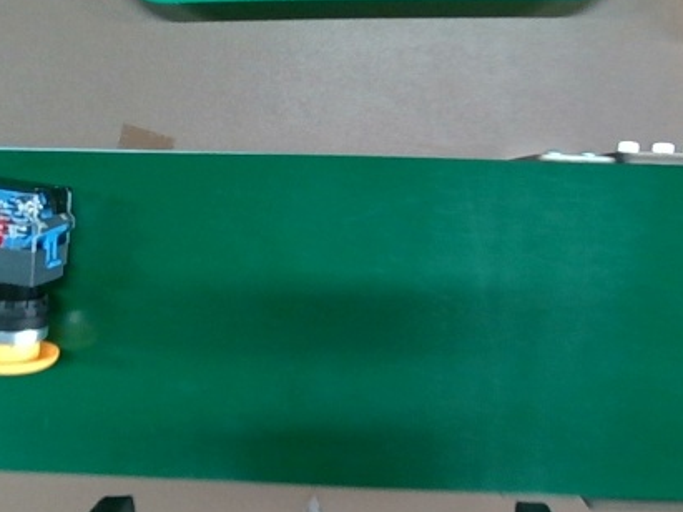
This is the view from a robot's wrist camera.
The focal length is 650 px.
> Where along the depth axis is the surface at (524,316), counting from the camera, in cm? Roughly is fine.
27 cm.
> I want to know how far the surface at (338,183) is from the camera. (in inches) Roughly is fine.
11 in.
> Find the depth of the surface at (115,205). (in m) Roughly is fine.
0.28 m.
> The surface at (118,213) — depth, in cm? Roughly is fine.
28 cm.
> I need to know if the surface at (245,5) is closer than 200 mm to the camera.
Nope.
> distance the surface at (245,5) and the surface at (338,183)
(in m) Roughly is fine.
0.13 m.
